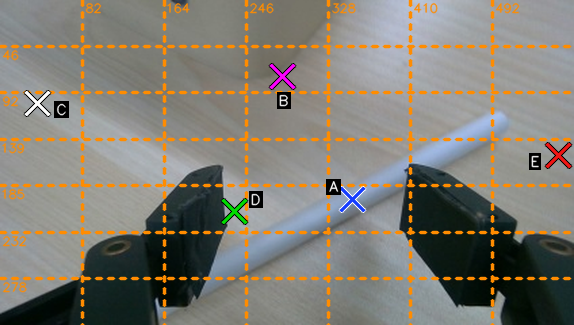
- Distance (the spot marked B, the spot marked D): 8.0 centimetres
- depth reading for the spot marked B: 16.4 centimetres
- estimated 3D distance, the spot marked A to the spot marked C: 17.2 centimetres
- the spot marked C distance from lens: 15.6 centimetres
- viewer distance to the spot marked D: 13.3 centimetres
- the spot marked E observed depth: 14.7 centimetres
